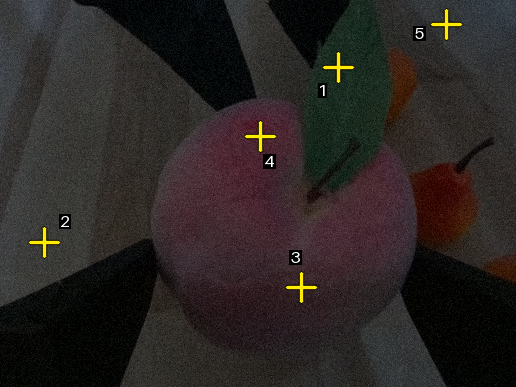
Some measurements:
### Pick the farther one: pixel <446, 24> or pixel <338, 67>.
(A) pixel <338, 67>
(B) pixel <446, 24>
(B)

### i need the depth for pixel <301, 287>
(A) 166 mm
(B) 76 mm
(B)

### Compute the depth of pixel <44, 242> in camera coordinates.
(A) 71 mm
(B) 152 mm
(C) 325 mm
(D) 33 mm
(B)

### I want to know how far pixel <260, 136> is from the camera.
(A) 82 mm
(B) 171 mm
(A)

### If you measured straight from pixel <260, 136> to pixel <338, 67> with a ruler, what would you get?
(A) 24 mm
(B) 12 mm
(A)

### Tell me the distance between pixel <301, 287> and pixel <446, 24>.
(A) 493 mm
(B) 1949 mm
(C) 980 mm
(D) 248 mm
(D)

